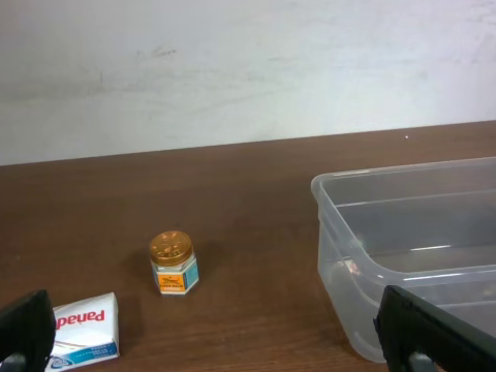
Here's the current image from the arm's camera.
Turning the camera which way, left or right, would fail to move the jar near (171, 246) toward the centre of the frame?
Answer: right
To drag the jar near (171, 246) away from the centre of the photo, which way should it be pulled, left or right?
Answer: left
